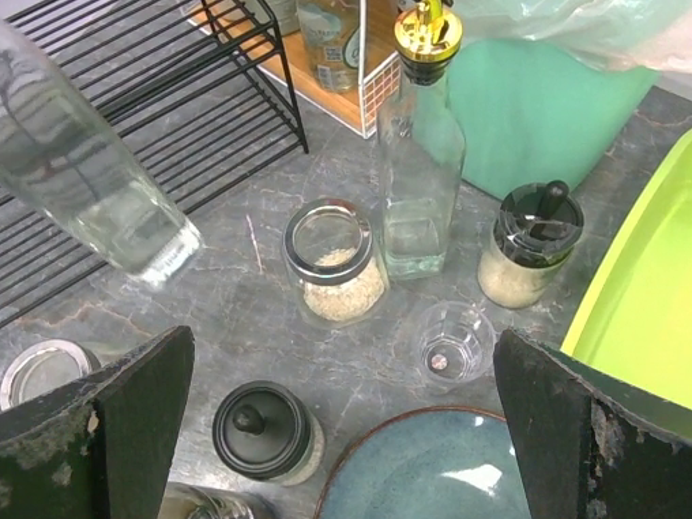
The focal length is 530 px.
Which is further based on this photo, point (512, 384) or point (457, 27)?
point (457, 27)

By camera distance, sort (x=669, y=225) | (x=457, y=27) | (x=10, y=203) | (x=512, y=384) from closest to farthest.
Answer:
(x=512, y=384), (x=457, y=27), (x=669, y=225), (x=10, y=203)

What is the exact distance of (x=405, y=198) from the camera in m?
0.37

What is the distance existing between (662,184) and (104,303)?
1.686 feet

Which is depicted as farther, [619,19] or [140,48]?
[140,48]

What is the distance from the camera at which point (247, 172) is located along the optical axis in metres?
0.56

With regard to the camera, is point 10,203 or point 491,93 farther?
point 10,203

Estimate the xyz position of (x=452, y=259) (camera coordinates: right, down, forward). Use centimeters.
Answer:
(10.1, 0.0, 50.6)

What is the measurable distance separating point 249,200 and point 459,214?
8.36 inches

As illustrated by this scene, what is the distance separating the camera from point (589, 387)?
9.7 cm

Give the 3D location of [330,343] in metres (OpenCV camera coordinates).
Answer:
(-0.014, 0.076, 0.477)

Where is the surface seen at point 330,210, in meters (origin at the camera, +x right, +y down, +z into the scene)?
(-0.012, -0.038, 0.416)

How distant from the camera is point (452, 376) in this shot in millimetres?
450

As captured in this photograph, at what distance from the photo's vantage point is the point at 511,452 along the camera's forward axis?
0.41m

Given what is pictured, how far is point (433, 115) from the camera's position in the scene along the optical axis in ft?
1.03

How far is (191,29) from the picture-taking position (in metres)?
0.66

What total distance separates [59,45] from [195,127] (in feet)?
0.79

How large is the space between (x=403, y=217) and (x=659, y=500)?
33.1cm

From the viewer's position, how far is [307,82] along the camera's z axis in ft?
1.94

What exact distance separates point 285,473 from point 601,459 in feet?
0.98

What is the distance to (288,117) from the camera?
0.59m

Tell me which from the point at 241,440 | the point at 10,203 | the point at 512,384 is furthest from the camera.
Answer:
the point at 10,203

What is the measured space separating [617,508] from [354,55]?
51.8 centimetres
